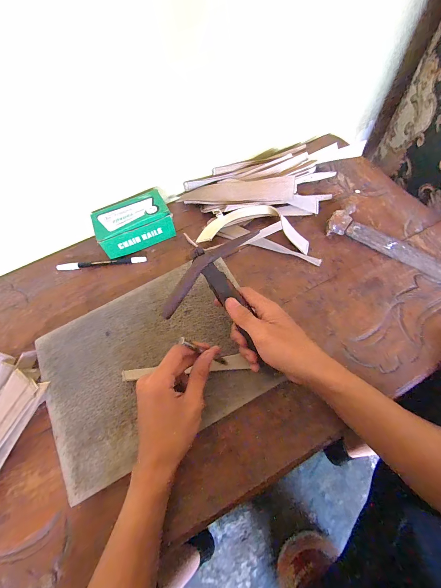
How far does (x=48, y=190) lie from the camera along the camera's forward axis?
0.844 meters

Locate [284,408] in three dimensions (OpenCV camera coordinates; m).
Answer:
(0.081, 0.144, 0.319)

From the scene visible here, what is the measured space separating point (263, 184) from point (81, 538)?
540 mm

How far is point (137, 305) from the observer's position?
14.81 inches

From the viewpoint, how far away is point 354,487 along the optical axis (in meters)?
0.585

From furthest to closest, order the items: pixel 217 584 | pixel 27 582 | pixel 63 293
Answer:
pixel 217 584
pixel 63 293
pixel 27 582

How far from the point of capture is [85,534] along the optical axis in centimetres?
27.9

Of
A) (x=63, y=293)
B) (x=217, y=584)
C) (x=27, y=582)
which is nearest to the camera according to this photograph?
(x=27, y=582)

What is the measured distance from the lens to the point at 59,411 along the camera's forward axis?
314 millimetres

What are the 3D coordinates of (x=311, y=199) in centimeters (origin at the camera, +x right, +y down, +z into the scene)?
(15.1, -15.6, 42.0)

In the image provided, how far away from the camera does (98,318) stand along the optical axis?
0.371 meters

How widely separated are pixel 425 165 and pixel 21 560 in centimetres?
80.9

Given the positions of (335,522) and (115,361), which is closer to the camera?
(115,361)

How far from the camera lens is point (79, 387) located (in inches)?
12.92

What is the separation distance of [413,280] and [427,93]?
1.079ft

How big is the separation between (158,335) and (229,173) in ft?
1.094

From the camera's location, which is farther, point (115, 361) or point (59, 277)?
point (59, 277)

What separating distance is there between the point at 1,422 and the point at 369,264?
1.800ft

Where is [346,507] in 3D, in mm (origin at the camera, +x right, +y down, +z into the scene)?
(288, 489, 580)

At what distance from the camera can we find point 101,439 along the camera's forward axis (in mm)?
300

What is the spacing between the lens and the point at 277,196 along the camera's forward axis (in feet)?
1.409

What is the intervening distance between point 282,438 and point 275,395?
0.049 metres
